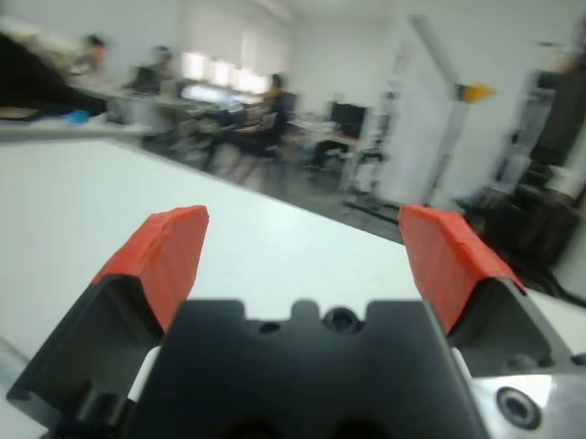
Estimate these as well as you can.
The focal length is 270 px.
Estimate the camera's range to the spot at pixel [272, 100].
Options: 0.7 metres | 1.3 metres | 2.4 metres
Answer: 2.4 metres
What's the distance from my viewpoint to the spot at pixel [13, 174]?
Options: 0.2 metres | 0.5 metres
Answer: 0.5 metres
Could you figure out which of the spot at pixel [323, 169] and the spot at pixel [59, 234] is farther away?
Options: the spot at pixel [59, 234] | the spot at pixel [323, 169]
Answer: the spot at pixel [323, 169]
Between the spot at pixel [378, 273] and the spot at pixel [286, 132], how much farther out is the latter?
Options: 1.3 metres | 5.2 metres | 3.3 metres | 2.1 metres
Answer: 2.1 metres
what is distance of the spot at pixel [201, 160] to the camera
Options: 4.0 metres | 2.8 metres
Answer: 2.8 metres
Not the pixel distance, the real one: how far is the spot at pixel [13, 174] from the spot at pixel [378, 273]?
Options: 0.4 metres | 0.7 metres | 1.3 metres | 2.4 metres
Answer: 0.7 metres
